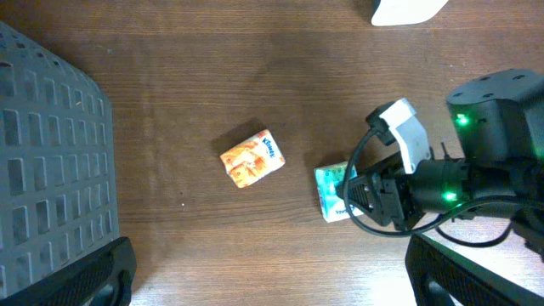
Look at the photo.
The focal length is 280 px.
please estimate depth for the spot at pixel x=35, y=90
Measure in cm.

23.1 cm

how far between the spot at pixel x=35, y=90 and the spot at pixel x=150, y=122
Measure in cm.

16.3 cm

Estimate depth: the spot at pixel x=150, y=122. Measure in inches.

15.4 in

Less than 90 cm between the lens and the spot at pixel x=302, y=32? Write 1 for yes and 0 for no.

1

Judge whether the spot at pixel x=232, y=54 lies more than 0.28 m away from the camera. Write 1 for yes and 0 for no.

1

